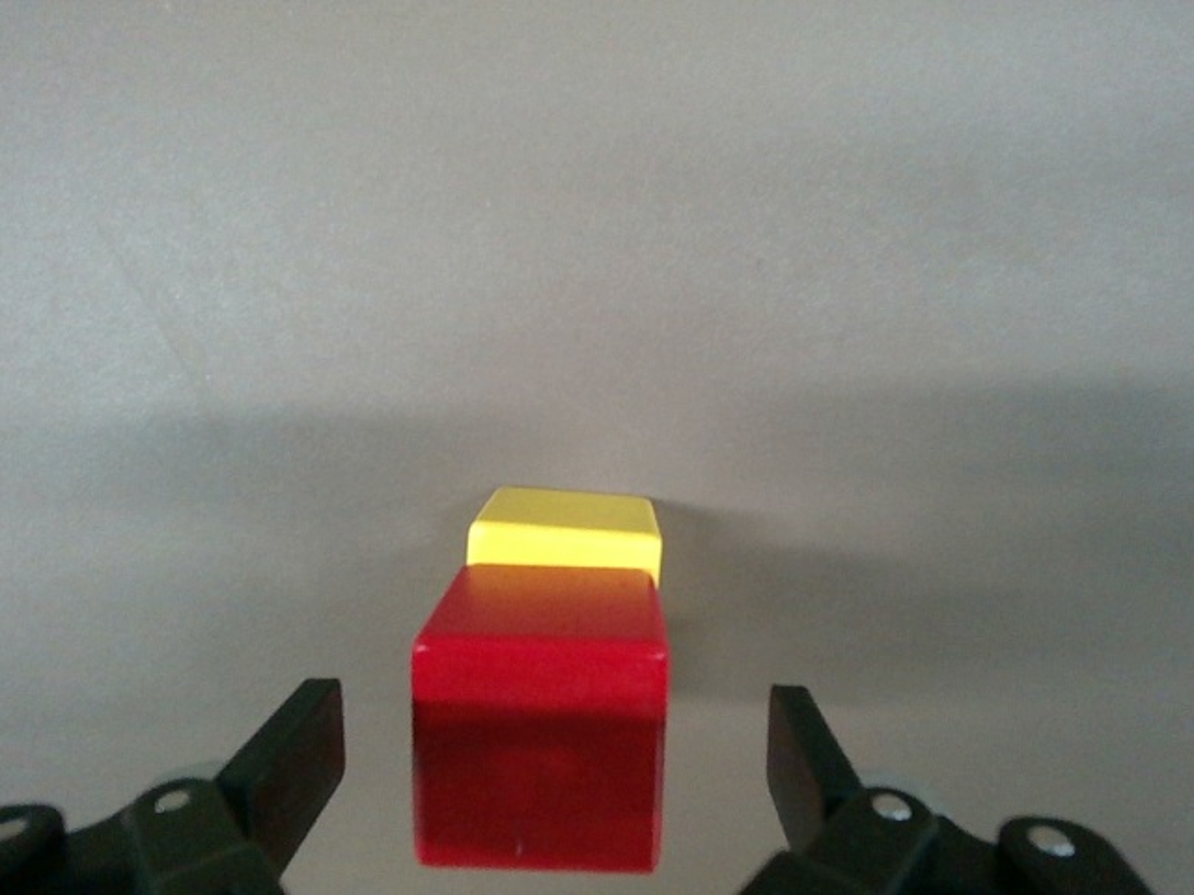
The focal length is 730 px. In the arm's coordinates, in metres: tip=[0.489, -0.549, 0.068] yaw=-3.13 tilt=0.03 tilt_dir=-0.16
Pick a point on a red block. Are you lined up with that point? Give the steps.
Red block: at (541, 716)
Where the gripper would land: (557, 728)
Offset right in the picture ≈ -0.001 m
Offset up in the picture ≈ 0.012 m
Picture right, in the arm's axes = (cos(yaw), sin(yaw)) = (cos(-3.13), sin(-3.13)) = (-1.000, -0.012)
Picture up, in the arm's axes = (-sin(yaw), cos(yaw)) = (0.012, -1.000)
Move = offset right × picture right + offset up × picture up = -0.001 × (-1.000, -0.012) + 0.012 × (0.012, -1.000) = (0.001, -0.012) m
Target = tip + move = (0.489, -0.549) + (0.001, -0.012) = (0.490, -0.561) m
Length of the move = √(0.001² + (-0.012)²) = 0.012 m
Lined up (within 0.02 m)? 0.012 < 0.02, so yes
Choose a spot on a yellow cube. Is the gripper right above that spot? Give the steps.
Yellow cube: at (564, 528)
Where the gripper would land: (557, 728)
Offset right in the picture ≈ -0.001 m
Offset up in the picture ≈ 0.041 m
Picture right, in the arm's axes = (cos(yaw), sin(yaw)) = (cos(-3.13), sin(-3.13)) = (-1.000, -0.012)
Picture up, in the arm's axes = (-sin(yaw), cos(yaw)) = (0.012, -1.000)
Move = offset right × picture right + offset up × picture up = -0.001 × (-1.000, -0.012) + 0.041 × (0.012, -1.000) = (0.001, -0.041) m
Target = tip + move = (0.489, -0.549) + (0.001, -0.041) = (0.490, -0.590) m
Length of the move = √(0.001² + (-0.041)²) = 0.041 m
Lined up (within 0.02 m)? 0.041 ≥ 0.02, so no
